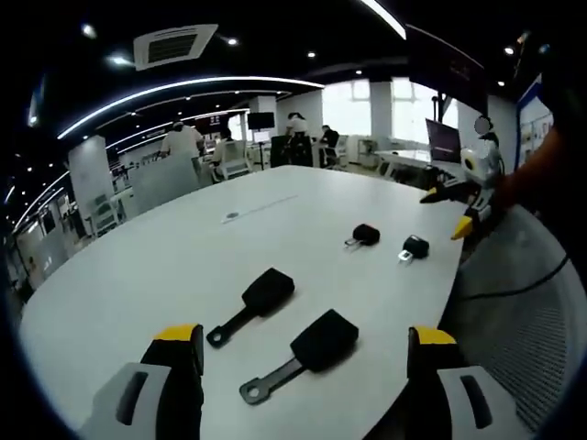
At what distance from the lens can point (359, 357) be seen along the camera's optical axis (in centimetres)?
19.6

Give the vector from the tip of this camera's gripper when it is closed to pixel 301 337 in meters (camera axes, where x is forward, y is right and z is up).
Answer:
(0.088, -0.004, -0.064)

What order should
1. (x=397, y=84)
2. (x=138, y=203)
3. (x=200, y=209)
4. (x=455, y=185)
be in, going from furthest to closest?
(x=397, y=84) → (x=138, y=203) → (x=200, y=209) → (x=455, y=185)

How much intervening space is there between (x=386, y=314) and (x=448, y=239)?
301mm

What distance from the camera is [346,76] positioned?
391.9 centimetres

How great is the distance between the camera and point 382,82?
342.7cm

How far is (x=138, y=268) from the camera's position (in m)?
0.356

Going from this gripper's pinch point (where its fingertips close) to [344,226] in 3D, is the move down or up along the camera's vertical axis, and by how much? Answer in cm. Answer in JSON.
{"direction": "up", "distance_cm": 7.4}

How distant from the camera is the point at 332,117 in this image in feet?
15.961

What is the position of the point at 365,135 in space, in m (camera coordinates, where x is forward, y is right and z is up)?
(4.398, 1.667, 2.542)

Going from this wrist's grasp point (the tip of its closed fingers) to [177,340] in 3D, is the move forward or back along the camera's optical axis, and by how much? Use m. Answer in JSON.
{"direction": "back", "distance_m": 0.048}

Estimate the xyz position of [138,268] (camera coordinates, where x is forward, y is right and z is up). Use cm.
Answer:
(35.7, -41.3, -8.9)

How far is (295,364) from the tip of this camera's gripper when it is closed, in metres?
0.125

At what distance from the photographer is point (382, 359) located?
0.612 ft

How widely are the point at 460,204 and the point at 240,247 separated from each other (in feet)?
2.609

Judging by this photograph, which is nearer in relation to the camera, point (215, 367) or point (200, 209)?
point (215, 367)

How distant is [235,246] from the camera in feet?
1.409

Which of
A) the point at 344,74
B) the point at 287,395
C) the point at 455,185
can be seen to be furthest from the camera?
the point at 344,74

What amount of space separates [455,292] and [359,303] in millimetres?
190

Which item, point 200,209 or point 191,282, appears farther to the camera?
point 200,209

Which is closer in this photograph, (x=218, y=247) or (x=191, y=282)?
(x=191, y=282)

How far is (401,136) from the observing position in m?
3.777

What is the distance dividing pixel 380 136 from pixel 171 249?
4966 millimetres

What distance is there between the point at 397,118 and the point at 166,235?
5005mm

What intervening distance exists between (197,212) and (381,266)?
627mm

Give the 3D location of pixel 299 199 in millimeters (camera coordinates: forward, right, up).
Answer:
(665, -6, 116)

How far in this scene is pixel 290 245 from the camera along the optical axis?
16.58 inches
